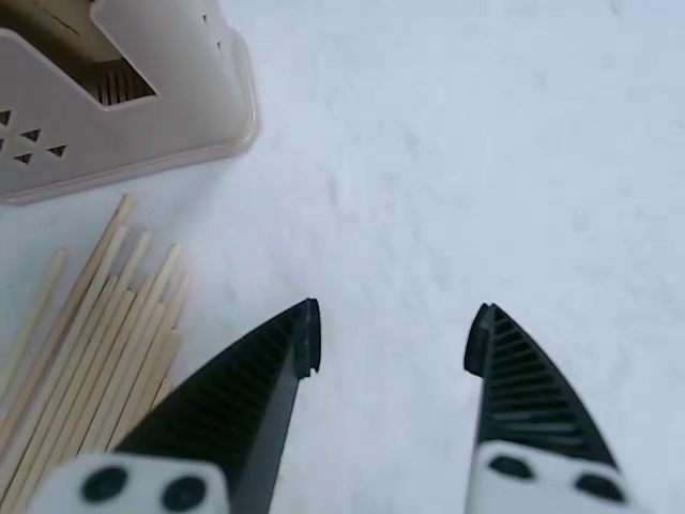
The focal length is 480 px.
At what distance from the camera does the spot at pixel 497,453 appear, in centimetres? 7.9 centimetres
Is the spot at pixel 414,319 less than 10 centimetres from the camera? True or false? False
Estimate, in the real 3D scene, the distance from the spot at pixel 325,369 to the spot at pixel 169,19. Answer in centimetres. 14.8 centimetres
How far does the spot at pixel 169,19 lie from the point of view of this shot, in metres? 0.160 metres
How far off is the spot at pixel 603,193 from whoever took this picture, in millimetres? 216 millimetres
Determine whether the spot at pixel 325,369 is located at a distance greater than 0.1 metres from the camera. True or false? True
